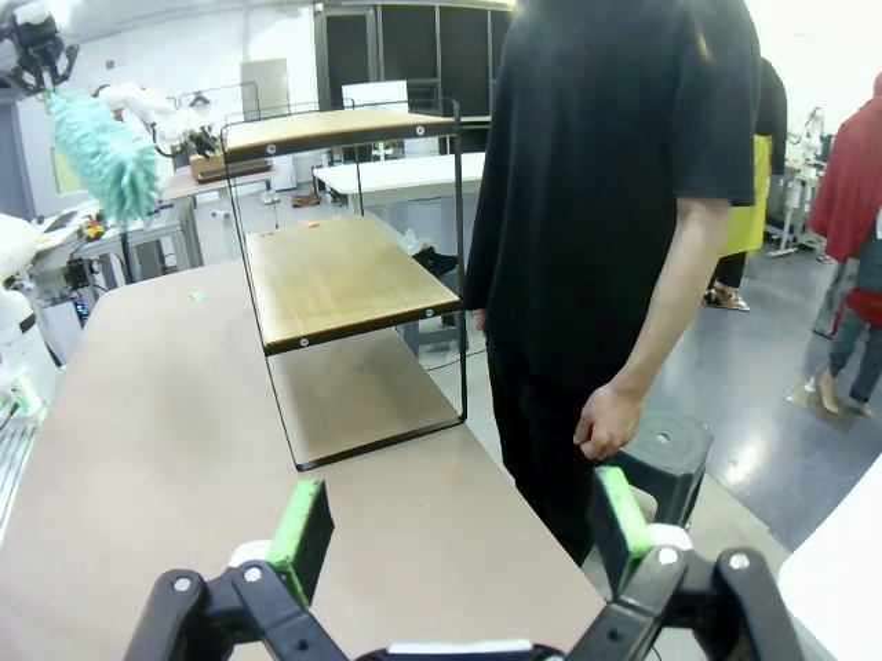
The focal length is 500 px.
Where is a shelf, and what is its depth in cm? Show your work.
Location: (346, 282)
Edge pixels: (255, 295), (414, 260)
Size in pixels = sqrt((414 - 255)**2 + (295 - 260)**2) = 163 px
True size ~ 19.8 cm
Depth = focal length * true size / size in pixels = 500 * 19.8 / 163 = 60.7 cm
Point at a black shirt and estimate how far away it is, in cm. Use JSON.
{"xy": [607, 181], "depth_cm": 53.3}
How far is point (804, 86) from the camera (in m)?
3.604
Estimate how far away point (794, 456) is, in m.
1.539
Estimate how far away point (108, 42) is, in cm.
444.8
